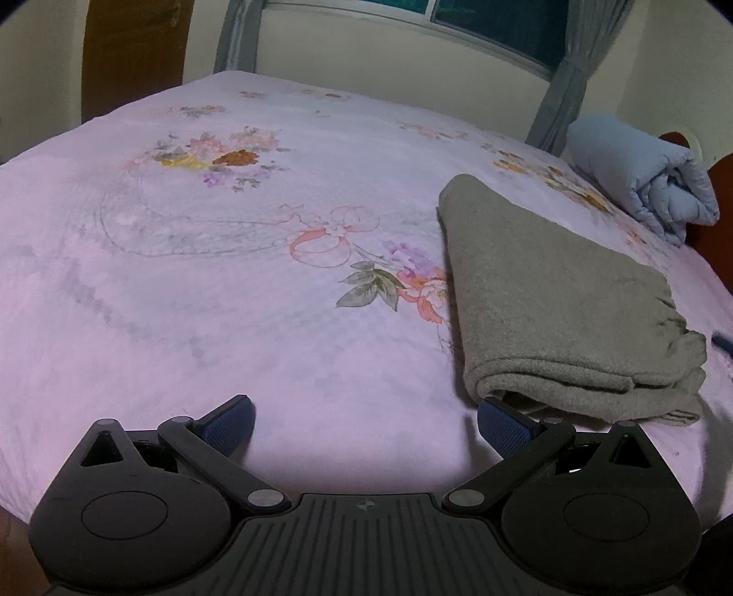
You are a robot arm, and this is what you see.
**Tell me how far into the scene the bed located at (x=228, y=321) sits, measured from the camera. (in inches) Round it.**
7

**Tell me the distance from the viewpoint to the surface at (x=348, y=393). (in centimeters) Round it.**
17

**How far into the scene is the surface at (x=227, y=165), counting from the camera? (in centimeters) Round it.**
37

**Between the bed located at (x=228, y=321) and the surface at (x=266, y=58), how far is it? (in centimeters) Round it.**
178

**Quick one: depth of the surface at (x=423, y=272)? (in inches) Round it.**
10

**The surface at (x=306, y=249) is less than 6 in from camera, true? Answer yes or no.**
no

